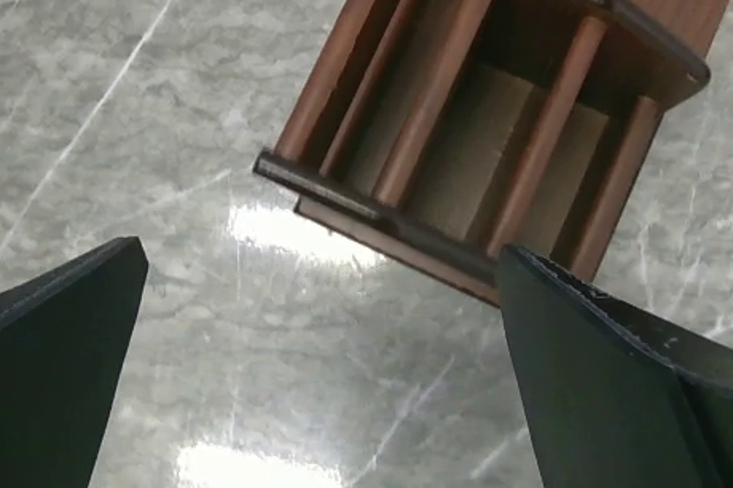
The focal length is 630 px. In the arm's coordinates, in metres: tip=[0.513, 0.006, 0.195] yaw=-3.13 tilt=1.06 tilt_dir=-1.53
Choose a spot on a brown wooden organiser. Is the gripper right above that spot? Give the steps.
Brown wooden organiser: at (539, 0)
Where the gripper would land: (357, 277)
Error right in the picture ≈ 0.072 m
Error up in the picture ≈ 0.097 m
Picture right, in the arm's axes = (cos(yaw), sin(yaw)) = (cos(-3.13), sin(-3.13)) = (-1.000, -0.012)
Picture up, in the arm's axes = (-sin(yaw), cos(yaw)) = (0.012, -1.000)
Move = error right × picture right + error up × picture up = 0.072 × (-1.000, -0.012) + 0.097 × (0.012, -1.000) = (-0.071, -0.098) m
Target = tip + move = (0.513, 0.006) + (-0.071, -0.098) = (0.442, -0.092) m
Distance to move = √((-0.071)² + (-0.098)²) = 0.121 m
Lined up (within 0.02 m)? 0.121 ≥ 0.02, so no
